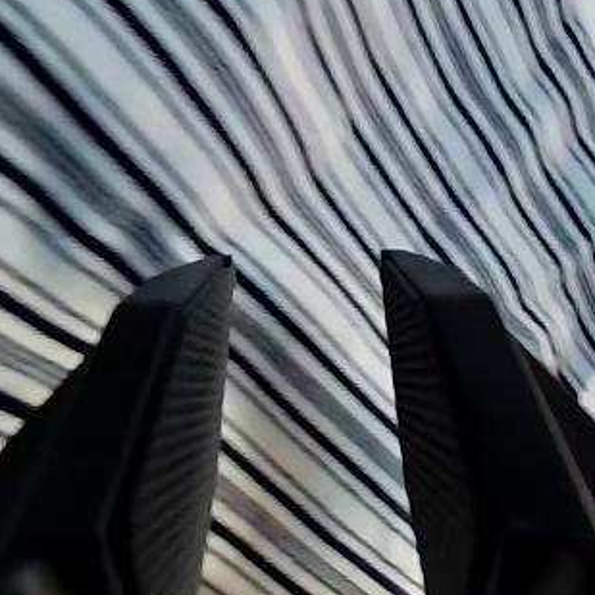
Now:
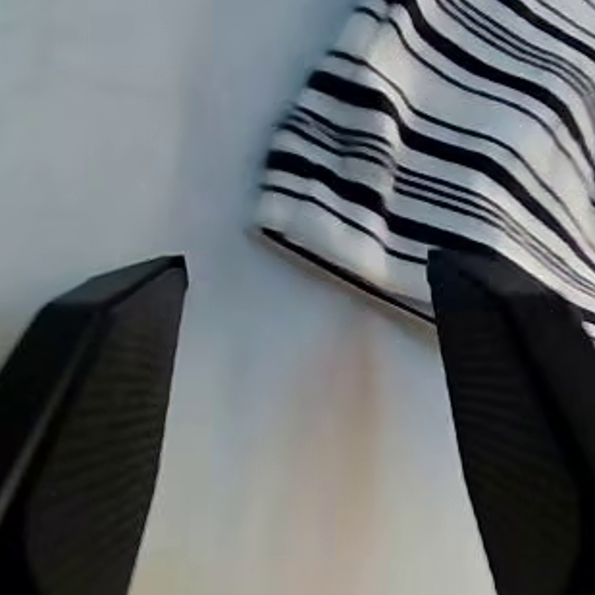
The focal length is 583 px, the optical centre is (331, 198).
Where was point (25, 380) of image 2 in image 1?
on the gripper
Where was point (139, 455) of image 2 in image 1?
on the gripper
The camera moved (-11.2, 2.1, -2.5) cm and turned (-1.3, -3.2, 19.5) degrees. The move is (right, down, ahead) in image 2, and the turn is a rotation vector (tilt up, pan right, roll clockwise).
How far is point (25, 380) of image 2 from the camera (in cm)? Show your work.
Same point in image 1: it moves with the camera, so can't triangulate
Depth by eye ≈ 6.3 cm
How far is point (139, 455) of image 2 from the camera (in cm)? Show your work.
Same point in image 1: it moves with the camera, so can't triangulate
Depth by eye ≈ 7.8 cm
